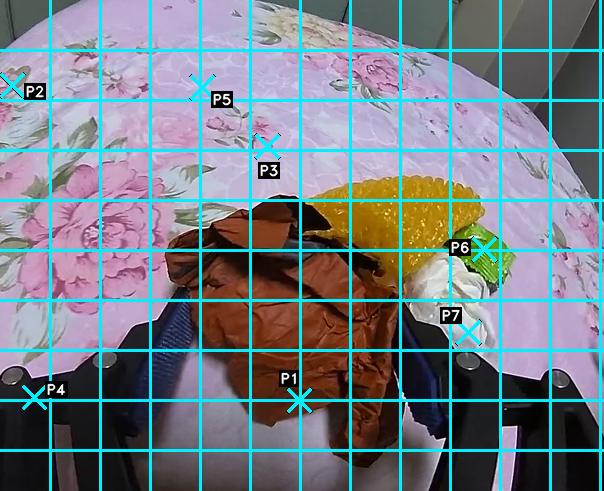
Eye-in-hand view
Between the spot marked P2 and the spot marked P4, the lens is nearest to the spot marked P4.
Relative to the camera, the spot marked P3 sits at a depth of 7 inches.
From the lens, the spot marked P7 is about 5 inches away.
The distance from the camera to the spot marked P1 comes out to 4 inches.
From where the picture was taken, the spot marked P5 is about 8 inches away.
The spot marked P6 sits 6 inches from the camera.
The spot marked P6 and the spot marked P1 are 4 inches apart.
